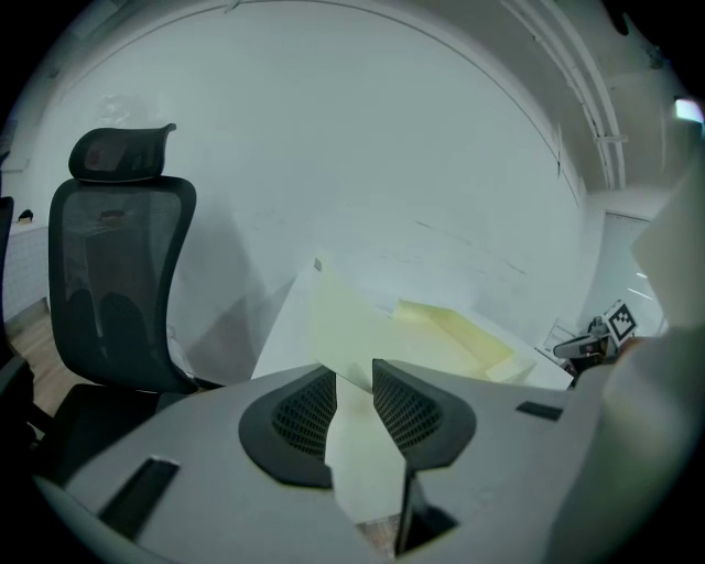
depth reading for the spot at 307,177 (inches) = 19.8
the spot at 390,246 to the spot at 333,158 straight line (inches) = 15.1
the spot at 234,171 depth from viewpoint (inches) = 17.4
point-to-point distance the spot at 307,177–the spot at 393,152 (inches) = 13.0
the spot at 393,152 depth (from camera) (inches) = 20.7
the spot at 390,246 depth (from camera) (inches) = 24.8
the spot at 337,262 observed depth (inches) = 24.1
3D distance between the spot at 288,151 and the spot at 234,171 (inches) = 8.0
